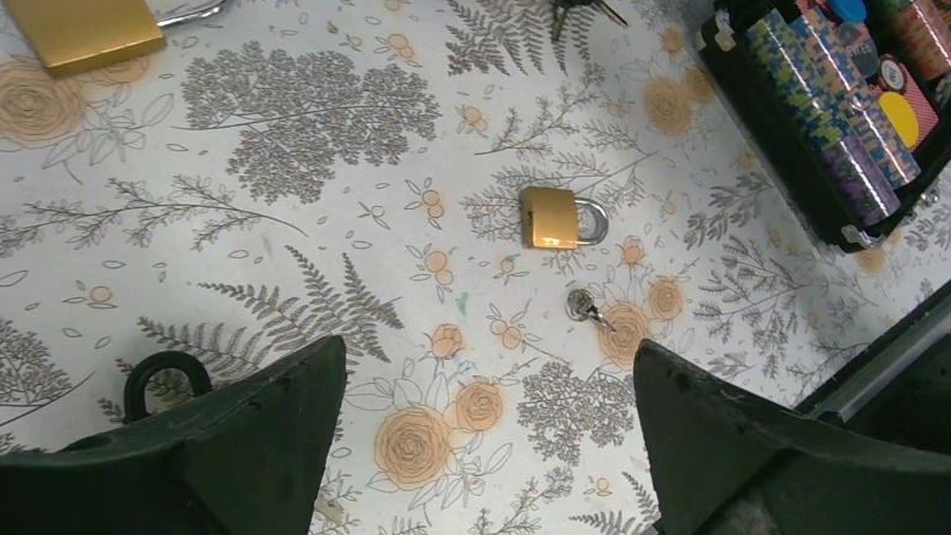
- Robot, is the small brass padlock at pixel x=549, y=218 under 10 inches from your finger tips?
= Yes
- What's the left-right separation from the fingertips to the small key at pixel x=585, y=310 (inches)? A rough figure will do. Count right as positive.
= +2
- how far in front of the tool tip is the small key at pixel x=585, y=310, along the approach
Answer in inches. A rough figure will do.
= 4
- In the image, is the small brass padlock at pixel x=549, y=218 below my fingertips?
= No
